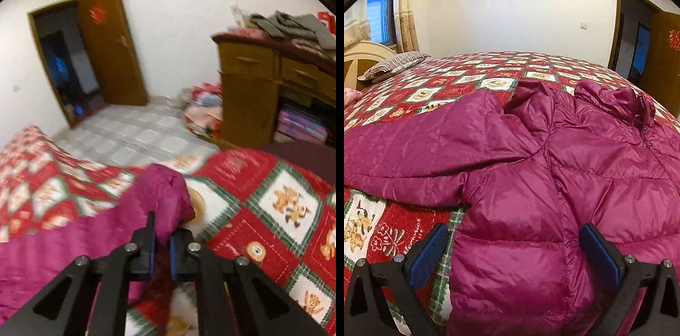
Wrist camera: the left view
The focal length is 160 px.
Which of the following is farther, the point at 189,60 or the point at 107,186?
the point at 189,60

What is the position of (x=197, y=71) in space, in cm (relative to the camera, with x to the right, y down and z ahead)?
(27.7, -88.9, 125.5)

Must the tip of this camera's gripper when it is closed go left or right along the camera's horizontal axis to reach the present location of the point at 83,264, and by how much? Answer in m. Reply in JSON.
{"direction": "left", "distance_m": 0.038}

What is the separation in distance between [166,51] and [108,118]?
1135mm

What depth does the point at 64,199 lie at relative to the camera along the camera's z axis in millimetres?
250

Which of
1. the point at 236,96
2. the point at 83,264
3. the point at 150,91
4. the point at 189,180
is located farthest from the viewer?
the point at 150,91

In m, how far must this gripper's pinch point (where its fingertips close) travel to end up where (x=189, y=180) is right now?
0.088

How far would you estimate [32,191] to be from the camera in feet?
0.927

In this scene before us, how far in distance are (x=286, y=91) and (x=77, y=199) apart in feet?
3.014

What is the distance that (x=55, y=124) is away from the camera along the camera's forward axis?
1.773 meters

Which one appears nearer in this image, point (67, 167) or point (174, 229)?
point (174, 229)

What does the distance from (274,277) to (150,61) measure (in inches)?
73.89

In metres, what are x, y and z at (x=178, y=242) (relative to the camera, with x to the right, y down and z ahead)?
(0.007, 0.043, 0.086)

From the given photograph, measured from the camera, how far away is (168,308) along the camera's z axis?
0.360ft

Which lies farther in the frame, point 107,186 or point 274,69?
point 274,69

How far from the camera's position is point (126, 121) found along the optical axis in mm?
1754

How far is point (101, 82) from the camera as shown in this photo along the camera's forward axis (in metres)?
2.071

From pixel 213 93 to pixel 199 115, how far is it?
0.258 metres

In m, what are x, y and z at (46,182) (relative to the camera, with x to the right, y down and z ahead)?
(-0.288, 0.029, 0.298)

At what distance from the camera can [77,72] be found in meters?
2.677

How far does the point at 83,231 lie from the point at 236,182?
209 millimetres

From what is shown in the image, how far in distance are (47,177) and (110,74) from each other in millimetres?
2074

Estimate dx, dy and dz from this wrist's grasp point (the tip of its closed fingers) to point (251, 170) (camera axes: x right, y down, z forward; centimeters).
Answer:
(11.5, -4.1, 6.5)

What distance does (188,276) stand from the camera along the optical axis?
0.215ft

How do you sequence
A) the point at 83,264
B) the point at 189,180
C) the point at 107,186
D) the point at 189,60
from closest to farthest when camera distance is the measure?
1. the point at 83,264
2. the point at 189,180
3. the point at 107,186
4. the point at 189,60

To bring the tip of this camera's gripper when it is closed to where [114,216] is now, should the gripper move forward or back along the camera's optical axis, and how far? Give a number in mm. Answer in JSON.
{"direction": "forward", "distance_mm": 63}

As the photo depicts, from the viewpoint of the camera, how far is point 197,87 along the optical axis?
4.026ft
